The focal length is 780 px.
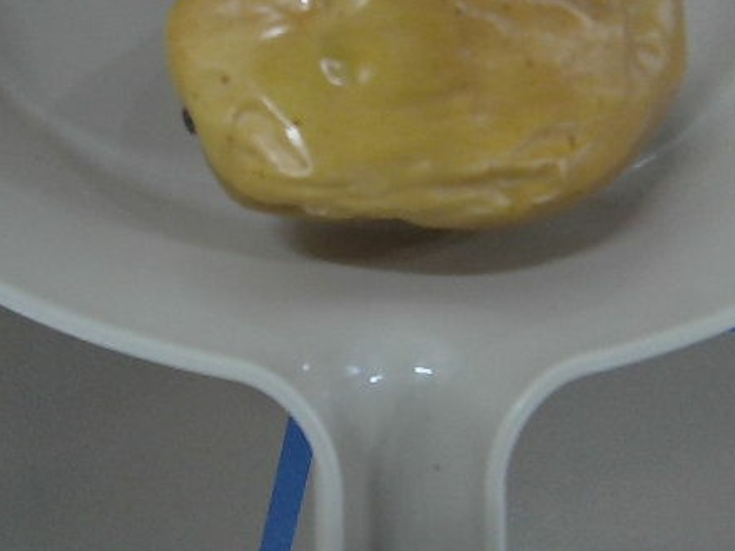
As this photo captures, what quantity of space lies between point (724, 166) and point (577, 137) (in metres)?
0.049

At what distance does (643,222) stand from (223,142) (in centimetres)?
8.5

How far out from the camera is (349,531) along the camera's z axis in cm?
13.4

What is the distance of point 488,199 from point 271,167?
36 millimetres

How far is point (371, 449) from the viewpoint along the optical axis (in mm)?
135

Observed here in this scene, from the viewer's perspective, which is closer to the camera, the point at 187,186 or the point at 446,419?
the point at 446,419

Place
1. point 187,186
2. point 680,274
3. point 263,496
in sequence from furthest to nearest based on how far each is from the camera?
point 263,496, point 187,186, point 680,274

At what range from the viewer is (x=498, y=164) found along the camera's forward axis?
12.6 cm

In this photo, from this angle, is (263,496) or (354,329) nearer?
(354,329)

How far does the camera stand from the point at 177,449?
235 millimetres

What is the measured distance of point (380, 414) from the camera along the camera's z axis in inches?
5.38

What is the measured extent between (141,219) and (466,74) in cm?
7.3

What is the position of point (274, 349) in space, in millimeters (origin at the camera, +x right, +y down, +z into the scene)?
(-16, 13, 135)

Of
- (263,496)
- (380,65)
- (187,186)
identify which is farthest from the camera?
(263,496)

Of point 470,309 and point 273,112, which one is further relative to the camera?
point 470,309

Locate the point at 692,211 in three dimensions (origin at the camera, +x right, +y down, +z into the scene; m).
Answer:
(0.064, -0.013, 0.154)

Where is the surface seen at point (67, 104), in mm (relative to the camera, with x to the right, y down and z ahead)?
(-64, -37, 165)

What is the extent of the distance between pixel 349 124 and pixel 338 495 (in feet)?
0.203

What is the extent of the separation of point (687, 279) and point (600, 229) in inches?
0.91

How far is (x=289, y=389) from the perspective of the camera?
0.130 metres

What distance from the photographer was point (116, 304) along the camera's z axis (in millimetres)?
130

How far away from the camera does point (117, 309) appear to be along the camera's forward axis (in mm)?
129

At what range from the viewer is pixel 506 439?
0.131 m
